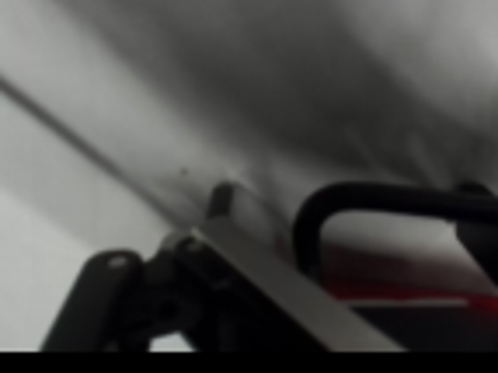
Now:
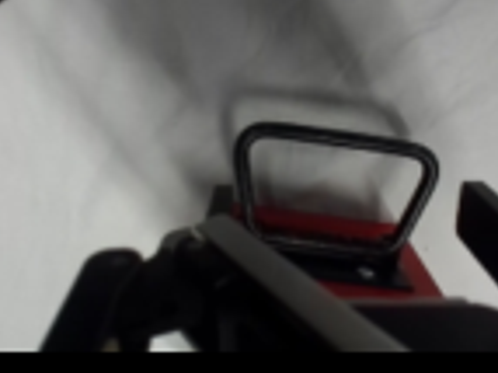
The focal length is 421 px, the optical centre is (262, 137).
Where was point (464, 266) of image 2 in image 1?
out of view
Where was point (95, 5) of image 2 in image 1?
out of view
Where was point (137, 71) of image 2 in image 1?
out of view
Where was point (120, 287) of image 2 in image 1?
on the gripper
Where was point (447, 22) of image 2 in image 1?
out of view
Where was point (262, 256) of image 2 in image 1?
on the gripper
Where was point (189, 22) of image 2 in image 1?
out of view
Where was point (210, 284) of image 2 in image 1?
on the gripper
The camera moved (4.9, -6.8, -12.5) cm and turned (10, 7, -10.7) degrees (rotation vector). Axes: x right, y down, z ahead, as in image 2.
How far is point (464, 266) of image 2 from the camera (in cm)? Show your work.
Match in image 1: out of view, so can't triangulate
Estimated depth ≈ 26.8 cm
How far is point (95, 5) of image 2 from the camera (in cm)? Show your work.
Match in image 1: out of view, so can't triangulate
Estimated depth ≈ 21.8 cm
